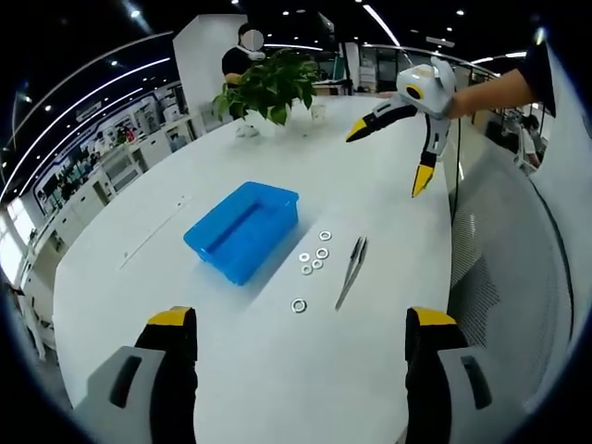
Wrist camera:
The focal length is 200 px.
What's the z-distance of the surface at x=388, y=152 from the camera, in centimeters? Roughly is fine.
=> 51cm.
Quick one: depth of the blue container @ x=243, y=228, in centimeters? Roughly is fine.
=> 34cm.
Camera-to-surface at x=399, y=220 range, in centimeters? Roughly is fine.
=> 31cm.
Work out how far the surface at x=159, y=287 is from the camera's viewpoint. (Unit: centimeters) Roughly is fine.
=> 26cm.
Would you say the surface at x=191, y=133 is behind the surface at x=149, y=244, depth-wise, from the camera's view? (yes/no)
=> Yes.
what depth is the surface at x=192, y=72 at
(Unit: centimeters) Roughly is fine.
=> 234cm.
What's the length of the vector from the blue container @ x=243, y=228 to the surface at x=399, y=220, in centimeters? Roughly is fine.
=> 28cm.
